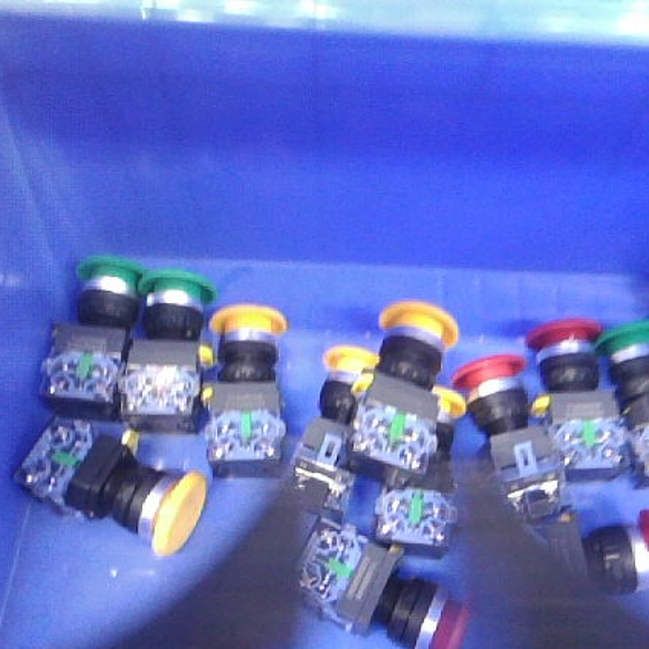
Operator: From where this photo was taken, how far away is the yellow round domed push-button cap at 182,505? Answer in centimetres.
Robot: 32.6
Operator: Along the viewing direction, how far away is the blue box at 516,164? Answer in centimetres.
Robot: 35.4
